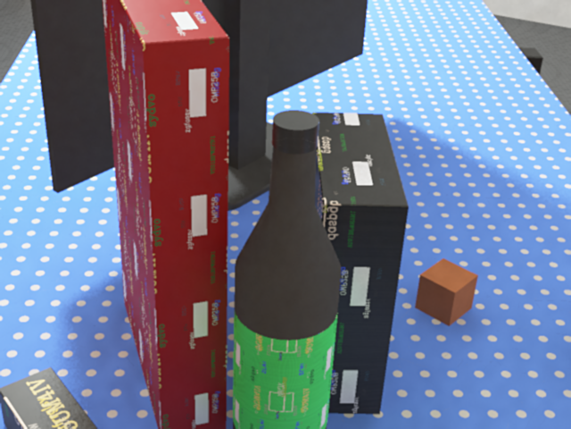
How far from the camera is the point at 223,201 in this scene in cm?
59.5

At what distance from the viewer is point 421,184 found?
1.093m

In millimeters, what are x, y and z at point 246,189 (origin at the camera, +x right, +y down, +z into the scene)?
(-48, -31, 1044)

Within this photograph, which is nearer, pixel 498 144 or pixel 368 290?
pixel 368 290

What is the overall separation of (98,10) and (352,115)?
287 mm

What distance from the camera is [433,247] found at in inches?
38.16

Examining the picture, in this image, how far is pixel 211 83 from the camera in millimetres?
545

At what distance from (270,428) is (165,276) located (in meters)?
0.140

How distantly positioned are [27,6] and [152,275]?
10.505 feet

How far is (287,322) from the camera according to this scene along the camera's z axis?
580 millimetres

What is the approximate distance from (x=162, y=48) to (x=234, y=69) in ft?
1.644

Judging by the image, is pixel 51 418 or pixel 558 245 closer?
pixel 51 418

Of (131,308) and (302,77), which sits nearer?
(131,308)

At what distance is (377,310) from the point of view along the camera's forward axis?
67.8 centimetres

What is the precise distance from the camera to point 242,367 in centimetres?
62.2

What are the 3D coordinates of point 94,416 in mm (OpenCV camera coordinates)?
(-164, 173, 723)

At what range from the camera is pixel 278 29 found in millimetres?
1090
